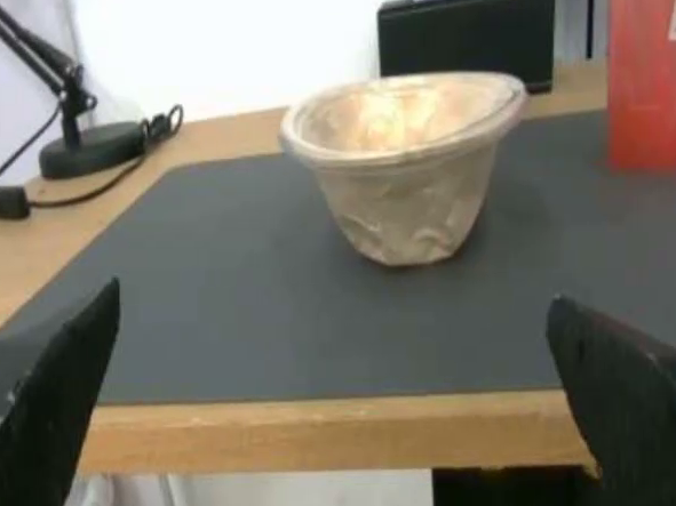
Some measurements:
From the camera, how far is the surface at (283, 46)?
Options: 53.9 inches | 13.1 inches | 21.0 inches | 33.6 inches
33.6 inches
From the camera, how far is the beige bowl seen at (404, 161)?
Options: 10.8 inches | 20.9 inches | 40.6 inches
10.8 inches
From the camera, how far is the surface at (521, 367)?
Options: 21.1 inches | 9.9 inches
9.9 inches
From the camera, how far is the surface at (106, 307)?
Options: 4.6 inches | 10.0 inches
4.6 inches
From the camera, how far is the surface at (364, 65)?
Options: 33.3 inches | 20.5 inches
33.3 inches
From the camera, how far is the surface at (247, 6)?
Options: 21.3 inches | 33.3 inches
33.3 inches
